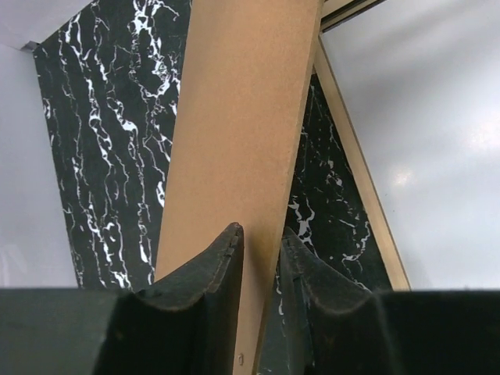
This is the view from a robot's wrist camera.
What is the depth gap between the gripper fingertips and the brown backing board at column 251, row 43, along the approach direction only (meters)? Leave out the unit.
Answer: 0.09
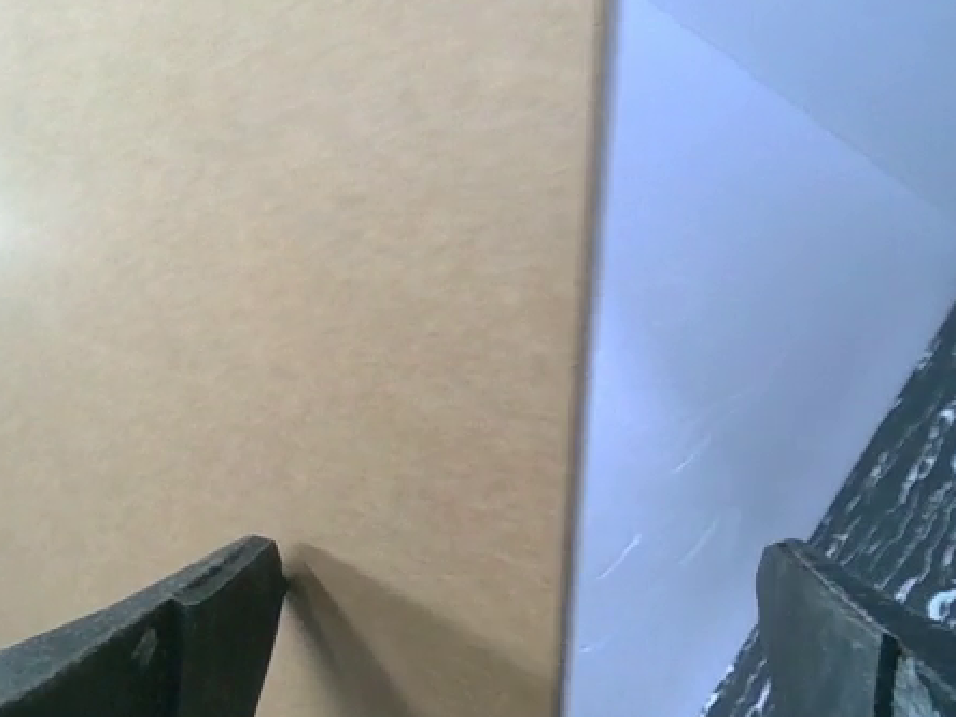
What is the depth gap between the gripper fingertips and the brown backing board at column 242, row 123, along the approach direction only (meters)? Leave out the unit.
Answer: 0.05
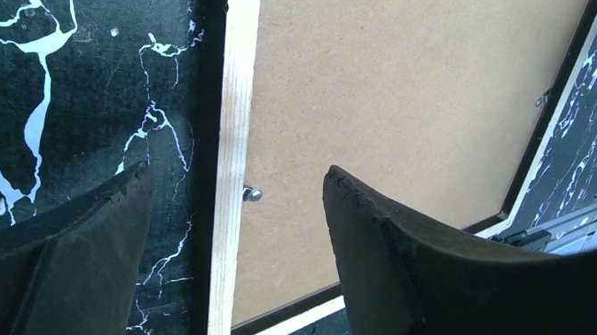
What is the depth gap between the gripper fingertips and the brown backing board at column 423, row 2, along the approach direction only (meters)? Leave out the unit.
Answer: 0.10
